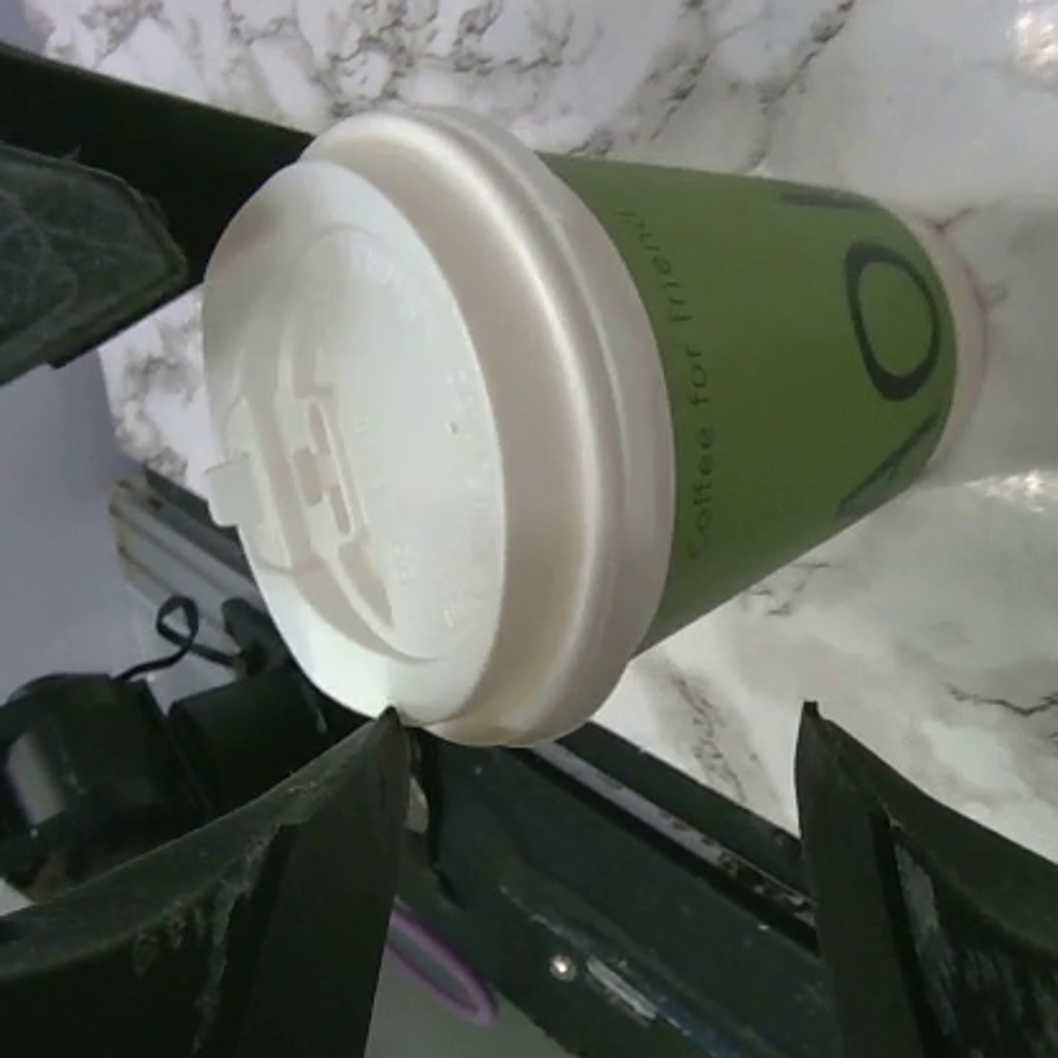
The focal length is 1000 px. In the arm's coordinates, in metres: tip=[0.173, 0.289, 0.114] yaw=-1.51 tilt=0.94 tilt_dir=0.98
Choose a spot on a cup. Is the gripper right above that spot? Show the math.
Cup: pixel (542, 400)
Spot straight below the gripper: (962, 588)
Error right in the picture ≈ 0.011 m (measured parallel to the ground, though from here the point appears left of the landing spot)
Error up in the picture ≈ 0.053 m
Picture right, in the arm's axes = (cos(yaw), sin(yaw)) = (cos(-1.51), sin(-1.51)) = (0.061, -0.998)
Picture up, in the arm's axes = (-sin(yaw), cos(yaw)) = (0.998, 0.061)
Move = error right × picture right + error up × picture up = 0.011 × (0.061, -0.998) + 0.053 × (0.998, 0.061) = (0.054, -0.008) m
Target = tip + move = (0.173, 0.289) + (0.054, -0.008) = (0.227, 0.281) m
Distance to move = √(0.054² + (-0.008)²) = 0.055 m
Lined up (within 0.02 m)? 0.055 ≥ 0.02, so no
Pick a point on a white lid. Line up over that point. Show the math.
White lid: pixel (446, 476)
Spot straight below the gripper: (962, 588)
Error right in the picture ≈ 0.000 m
Error up in the picture ≈ 0.044 m
Picture right, in the arm's axes = (cos(yaw), sin(yaw)) = (cos(-1.51), sin(-1.51)) = (0.061, -0.998)
Picture up, in the arm's axes = (-sin(yaw), cos(yaw)) = (0.998, 0.061)
Move = error right × picture right + error up × picture up = 0.000 × (0.061, -0.998) + 0.044 × (0.998, 0.061) = (0.044, 0.003) m
Target = tip + move = (0.173, 0.289) + (0.044, 0.003) = (0.217, 0.292) m
Distance to move = √(0.044² + 0.003²) = 0.044 m
Lined up before moving (within 0.02 m)? 0.044 ≥ 0.02, so no
